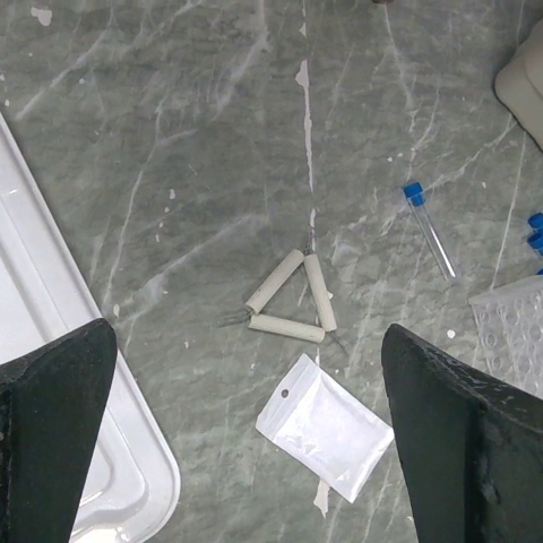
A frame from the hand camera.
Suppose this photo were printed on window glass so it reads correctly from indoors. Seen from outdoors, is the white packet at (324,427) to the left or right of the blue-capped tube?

right

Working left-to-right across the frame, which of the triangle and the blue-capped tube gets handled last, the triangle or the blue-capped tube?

the blue-capped tube

